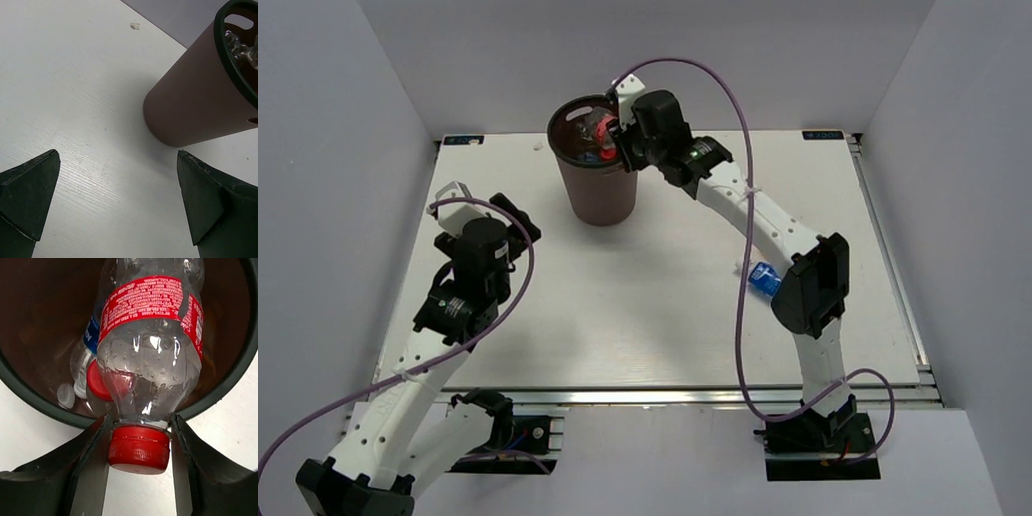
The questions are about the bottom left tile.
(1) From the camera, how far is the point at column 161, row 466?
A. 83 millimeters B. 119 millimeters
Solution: B. 119 millimeters
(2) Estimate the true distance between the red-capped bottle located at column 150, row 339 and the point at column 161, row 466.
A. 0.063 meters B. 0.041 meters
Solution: A. 0.063 meters
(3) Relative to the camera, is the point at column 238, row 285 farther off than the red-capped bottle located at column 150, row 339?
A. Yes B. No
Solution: A. Yes
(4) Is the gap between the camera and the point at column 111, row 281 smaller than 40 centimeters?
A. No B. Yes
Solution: B. Yes
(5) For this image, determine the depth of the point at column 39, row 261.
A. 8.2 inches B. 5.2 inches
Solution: A. 8.2 inches
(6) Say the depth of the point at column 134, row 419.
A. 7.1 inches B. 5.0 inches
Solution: B. 5.0 inches
